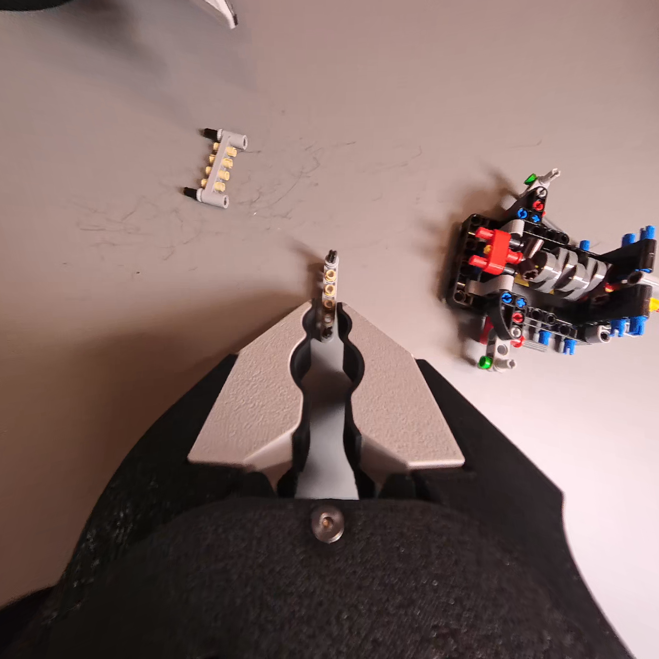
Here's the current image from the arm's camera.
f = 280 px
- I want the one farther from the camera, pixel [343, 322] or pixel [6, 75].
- Pixel [6, 75]
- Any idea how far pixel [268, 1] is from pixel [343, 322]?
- 23.2cm
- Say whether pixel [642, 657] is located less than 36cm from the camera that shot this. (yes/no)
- Yes
